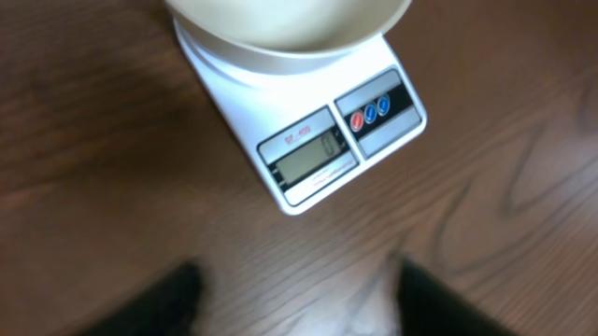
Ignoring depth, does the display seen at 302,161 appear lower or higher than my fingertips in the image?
higher

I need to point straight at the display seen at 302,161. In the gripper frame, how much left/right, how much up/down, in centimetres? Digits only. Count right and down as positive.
[0.1, 2.6]

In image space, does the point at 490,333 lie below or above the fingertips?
below

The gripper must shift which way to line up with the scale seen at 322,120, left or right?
right

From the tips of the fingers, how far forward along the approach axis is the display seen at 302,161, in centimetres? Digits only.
14.1

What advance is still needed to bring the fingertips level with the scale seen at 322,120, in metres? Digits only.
0.160

